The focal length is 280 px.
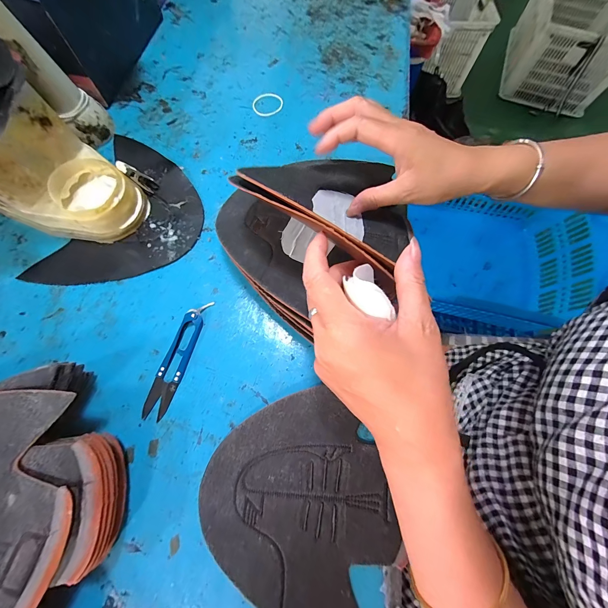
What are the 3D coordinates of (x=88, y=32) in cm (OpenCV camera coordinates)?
(-25.5, -32.0, 33.3)

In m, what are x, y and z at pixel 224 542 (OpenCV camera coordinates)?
(-0.064, 0.192, 0.228)

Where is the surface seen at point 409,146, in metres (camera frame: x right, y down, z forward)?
(0.090, -0.134, 0.241)

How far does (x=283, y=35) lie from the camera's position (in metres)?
0.443

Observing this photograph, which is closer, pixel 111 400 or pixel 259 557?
pixel 259 557

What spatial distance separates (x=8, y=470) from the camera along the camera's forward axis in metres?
0.205

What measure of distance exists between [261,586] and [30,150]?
437mm

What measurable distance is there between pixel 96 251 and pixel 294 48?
41.5cm

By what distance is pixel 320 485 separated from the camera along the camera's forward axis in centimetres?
24.4

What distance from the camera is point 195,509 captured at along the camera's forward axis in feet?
0.787

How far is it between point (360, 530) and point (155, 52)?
663 millimetres

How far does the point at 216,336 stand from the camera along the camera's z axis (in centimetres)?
28.7

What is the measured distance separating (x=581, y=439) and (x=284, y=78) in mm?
516

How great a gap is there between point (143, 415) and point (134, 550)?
102 mm

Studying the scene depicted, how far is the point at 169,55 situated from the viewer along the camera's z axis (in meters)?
0.427

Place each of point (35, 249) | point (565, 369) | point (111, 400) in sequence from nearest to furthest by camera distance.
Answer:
point (565, 369) < point (111, 400) < point (35, 249)

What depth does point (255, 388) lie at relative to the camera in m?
0.271

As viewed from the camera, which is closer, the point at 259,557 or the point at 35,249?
the point at 259,557

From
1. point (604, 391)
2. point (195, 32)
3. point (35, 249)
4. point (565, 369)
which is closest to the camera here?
point (604, 391)

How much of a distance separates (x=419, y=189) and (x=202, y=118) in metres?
0.313

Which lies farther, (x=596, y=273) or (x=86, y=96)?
(x=596, y=273)

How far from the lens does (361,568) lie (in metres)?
0.229

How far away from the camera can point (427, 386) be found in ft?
0.523
